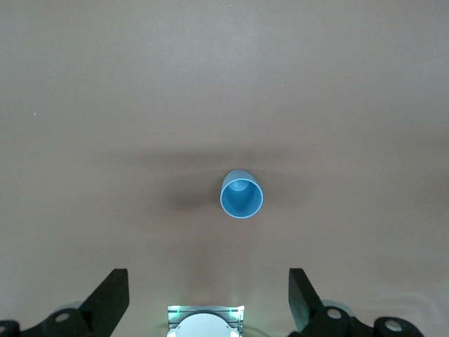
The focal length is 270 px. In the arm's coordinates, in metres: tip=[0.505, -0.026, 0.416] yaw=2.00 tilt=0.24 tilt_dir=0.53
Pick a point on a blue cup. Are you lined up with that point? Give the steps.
Blue cup: at (242, 196)
Going straight down, the gripper lands at: (215, 136)
Error right in the picture: about 0.052 m
Error up in the picture: about -0.124 m
Picture right, in the arm's axes = (cos(yaw), sin(yaw)) = (cos(2.00), sin(2.00)) = (-0.416, 0.909)
Picture up, in the arm's axes = (-sin(yaw), cos(yaw)) = (-0.909, -0.416)
Move = error right * picture right + error up * picture up = 0.052 * (-0.416, 0.909) + (-0.124) * (-0.909, -0.416) = (0.091, 0.099) m
New position = tip + move = (0.505, -0.026) + (0.091, 0.099) = (0.596, 0.073) m
Length of the move = sqrt(0.091^2 + 0.099^2) = 0.134 m
Lined up (within 0.02 m)? 0.134 >= 0.02, so no
